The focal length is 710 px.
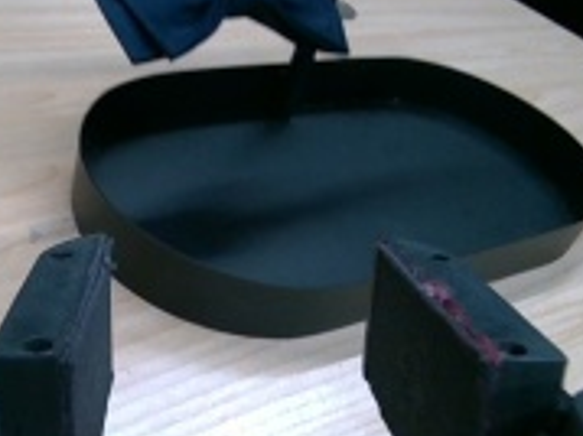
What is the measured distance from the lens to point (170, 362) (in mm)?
253

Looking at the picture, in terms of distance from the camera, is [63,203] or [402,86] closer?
[63,203]

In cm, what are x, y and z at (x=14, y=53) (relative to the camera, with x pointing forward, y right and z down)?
(38.3, -15.6, -9.3)

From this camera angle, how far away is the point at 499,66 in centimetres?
58.8

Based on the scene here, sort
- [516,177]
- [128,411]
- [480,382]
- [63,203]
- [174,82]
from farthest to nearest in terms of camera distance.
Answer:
[516,177], [174,82], [63,203], [128,411], [480,382]

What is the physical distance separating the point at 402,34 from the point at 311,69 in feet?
0.642

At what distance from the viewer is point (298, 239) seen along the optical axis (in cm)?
33.1

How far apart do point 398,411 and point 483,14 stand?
0.636 metres

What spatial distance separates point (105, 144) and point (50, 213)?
0.179 ft

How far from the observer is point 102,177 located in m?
0.318

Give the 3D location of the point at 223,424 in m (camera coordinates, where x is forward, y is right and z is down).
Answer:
(0.240, -0.024, 0.071)

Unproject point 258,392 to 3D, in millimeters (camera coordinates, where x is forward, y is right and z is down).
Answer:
(256, -12, 63)

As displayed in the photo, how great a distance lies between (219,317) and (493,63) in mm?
399

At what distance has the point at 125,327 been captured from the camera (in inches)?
10.15

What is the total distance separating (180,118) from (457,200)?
0.512ft

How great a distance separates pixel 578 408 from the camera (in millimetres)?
73

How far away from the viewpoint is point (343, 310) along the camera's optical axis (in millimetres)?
287

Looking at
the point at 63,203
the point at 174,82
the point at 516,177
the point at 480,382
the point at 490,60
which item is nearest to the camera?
the point at 480,382

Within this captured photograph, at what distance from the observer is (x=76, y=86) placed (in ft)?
1.237

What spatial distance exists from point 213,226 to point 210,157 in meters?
0.054

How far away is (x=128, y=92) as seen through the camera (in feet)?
1.092

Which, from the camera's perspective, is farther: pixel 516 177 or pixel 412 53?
pixel 412 53

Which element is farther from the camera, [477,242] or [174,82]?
[477,242]
